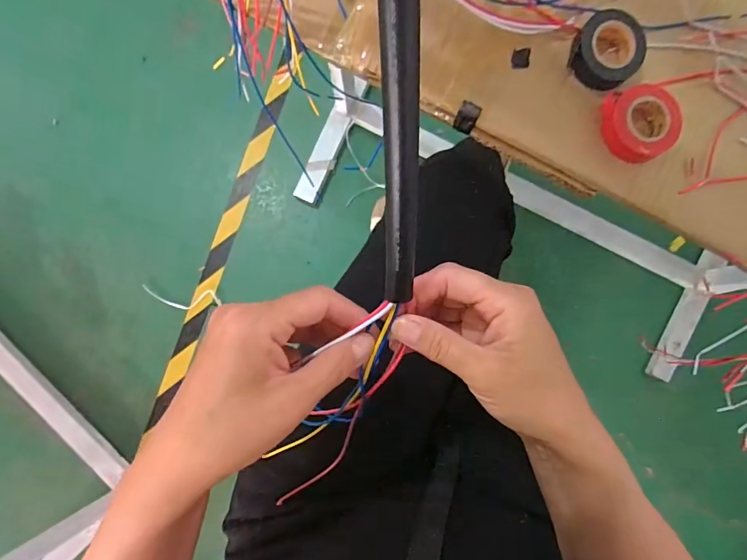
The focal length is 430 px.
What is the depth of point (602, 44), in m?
0.34
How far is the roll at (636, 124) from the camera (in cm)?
35.9
